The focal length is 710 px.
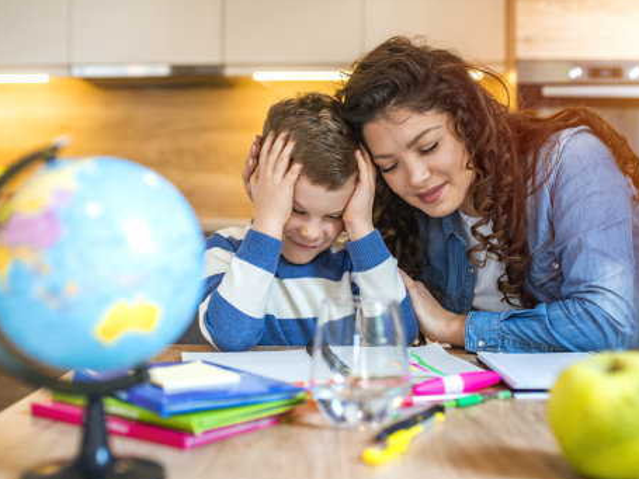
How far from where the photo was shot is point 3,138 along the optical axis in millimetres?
3548

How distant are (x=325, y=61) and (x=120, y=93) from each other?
3.56ft

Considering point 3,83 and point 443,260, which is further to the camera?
point 3,83

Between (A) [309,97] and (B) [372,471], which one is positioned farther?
(A) [309,97]

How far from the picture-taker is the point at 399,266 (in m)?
1.63

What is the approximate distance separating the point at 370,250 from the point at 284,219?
0.56ft

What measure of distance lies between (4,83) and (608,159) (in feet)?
10.2

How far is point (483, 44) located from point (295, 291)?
1.88 meters

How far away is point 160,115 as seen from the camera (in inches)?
136

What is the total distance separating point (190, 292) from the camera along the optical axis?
58 cm

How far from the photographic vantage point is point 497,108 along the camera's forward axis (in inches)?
57.5

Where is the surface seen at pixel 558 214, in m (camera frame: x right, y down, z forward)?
(0.45, -0.05, 1.33)

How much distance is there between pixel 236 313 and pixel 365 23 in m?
2.11

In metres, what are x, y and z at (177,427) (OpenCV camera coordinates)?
(-0.13, 0.17, 0.65)

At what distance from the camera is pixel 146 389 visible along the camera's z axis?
0.69 m

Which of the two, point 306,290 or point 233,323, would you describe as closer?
point 233,323

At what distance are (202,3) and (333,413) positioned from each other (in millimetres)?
2704

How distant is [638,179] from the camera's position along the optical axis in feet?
4.98

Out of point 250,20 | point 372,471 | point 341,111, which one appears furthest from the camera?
point 250,20

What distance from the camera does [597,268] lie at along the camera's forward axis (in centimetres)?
122

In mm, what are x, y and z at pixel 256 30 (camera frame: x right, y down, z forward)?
(-272, -903, 3046)

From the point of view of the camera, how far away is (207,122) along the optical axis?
3.44 metres

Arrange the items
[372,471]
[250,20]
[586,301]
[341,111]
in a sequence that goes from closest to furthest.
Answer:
[372,471]
[586,301]
[341,111]
[250,20]
